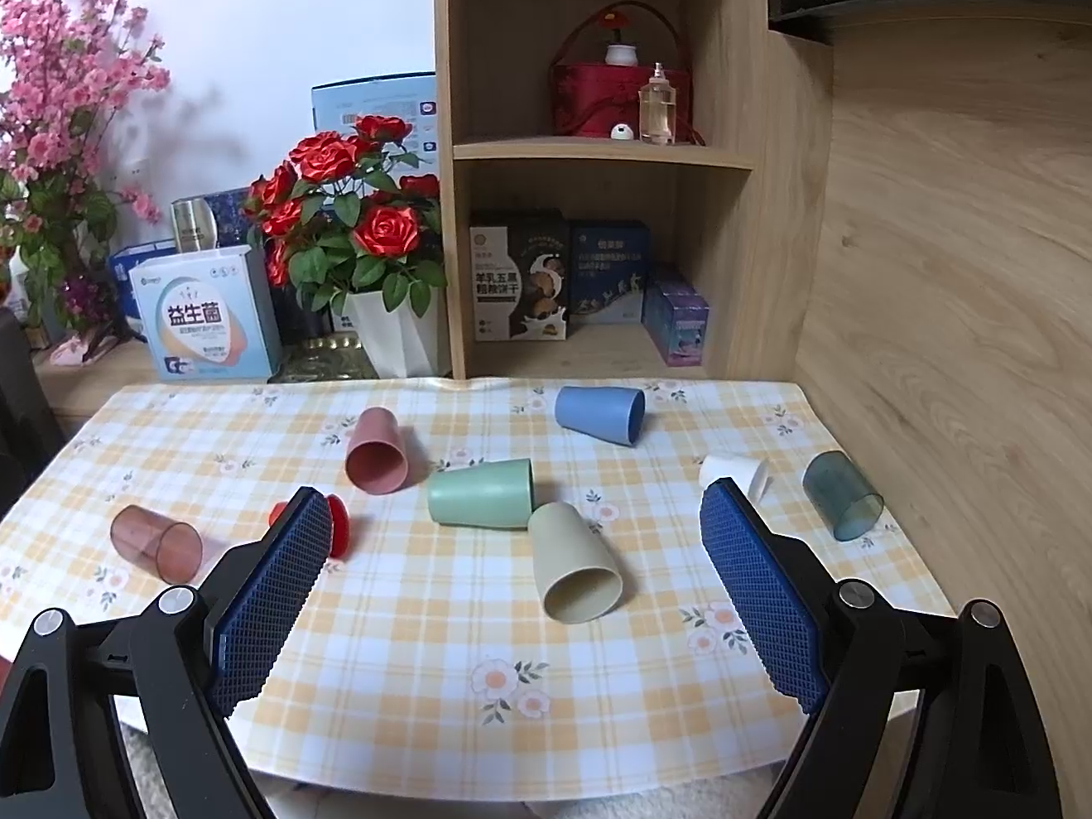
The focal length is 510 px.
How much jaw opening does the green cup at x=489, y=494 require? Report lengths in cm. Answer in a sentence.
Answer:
The real-world width of the green cup at x=489, y=494 is close to 6.5 centimeters.
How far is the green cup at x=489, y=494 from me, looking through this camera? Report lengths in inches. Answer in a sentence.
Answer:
From the viewpoint of this photo, the green cup at x=489, y=494 is 19.4 inches away.
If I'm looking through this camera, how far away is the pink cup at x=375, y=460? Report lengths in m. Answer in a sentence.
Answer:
The estimated depth of the pink cup at x=375, y=460 from the camera is 0.599 meters.
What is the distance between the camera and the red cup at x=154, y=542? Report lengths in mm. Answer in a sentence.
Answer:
Seen from the camera, the red cup at x=154, y=542 lies at a depth of 389 millimeters.
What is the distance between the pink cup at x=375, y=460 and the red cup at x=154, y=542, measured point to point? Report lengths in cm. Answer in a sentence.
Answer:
The straight-line distance between the pink cup at x=375, y=460 and the red cup at x=154, y=542 is 28.5 centimeters.
